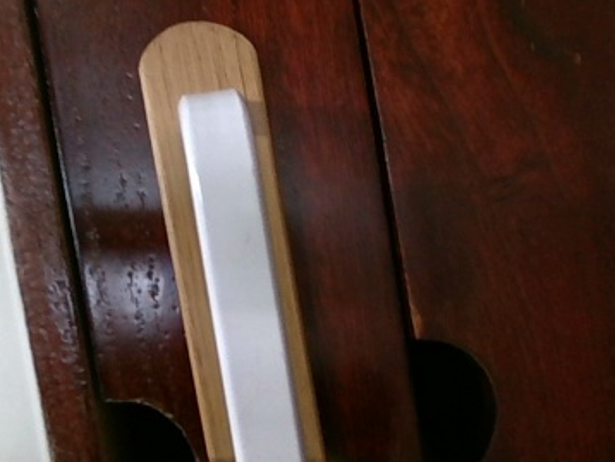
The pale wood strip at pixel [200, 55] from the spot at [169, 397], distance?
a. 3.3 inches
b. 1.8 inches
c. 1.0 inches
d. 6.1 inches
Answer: a
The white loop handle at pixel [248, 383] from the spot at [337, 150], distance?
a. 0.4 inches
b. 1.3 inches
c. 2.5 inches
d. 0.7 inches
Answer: c
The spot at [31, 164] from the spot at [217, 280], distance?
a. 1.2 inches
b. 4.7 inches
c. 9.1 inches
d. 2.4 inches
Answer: d
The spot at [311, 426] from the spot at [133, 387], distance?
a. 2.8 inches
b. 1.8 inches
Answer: b
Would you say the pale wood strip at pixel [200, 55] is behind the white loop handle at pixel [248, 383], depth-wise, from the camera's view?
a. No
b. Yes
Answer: b
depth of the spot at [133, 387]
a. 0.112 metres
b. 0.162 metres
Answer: b
